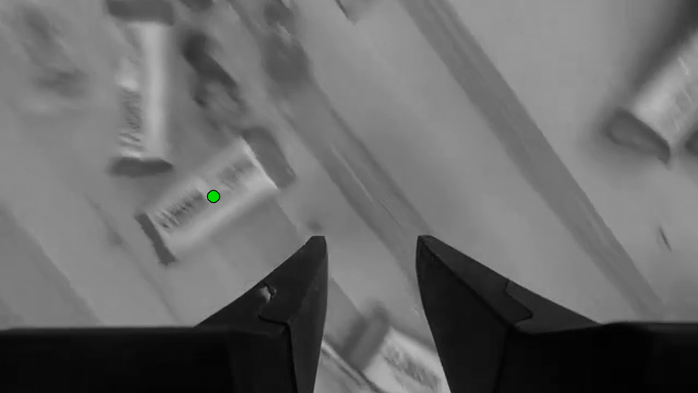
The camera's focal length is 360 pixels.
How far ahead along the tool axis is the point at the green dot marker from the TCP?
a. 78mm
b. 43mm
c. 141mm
a
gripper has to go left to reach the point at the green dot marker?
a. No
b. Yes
b
